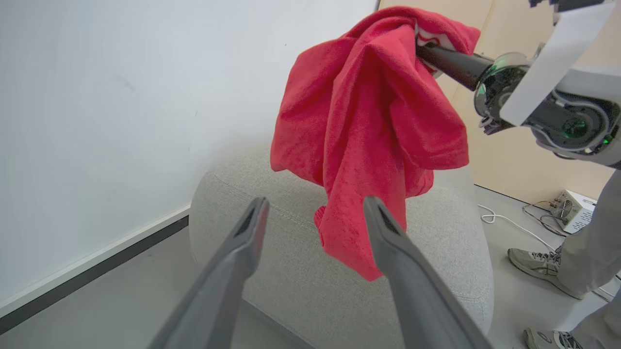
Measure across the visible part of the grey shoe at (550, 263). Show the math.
Actual size ≈ 9.3 cm
Endpoints: (542, 279), (556, 253)
Size in the image = √((556 - 542)² + (279 - 253)²) = 30 px
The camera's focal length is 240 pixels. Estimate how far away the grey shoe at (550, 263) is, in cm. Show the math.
Depth = focal length · actual size / size in the image = 240 · 9.3 / 30 = 74.4 cm
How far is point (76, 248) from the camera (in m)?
0.47
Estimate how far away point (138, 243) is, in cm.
60.0
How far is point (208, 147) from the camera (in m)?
0.70
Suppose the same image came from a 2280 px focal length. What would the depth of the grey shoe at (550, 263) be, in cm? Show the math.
Depth = focal length · actual size / size in the image = 2280 · 9.3 / 30 = 706.8 cm
